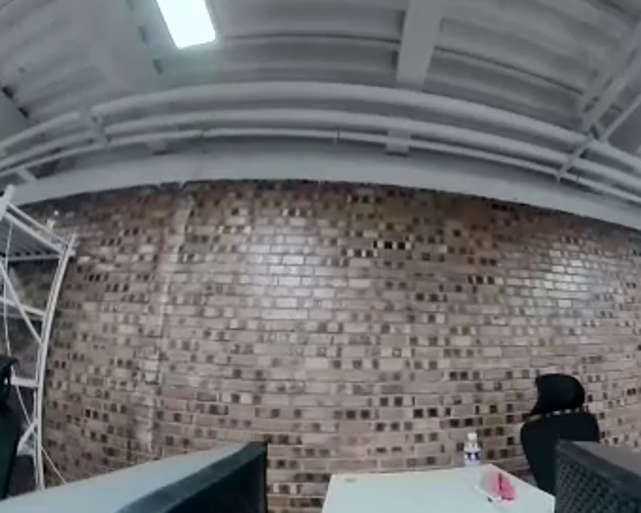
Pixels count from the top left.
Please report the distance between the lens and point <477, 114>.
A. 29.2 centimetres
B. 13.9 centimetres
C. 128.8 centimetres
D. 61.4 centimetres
C
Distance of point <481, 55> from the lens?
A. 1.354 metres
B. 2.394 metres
A
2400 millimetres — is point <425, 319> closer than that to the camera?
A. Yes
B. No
A
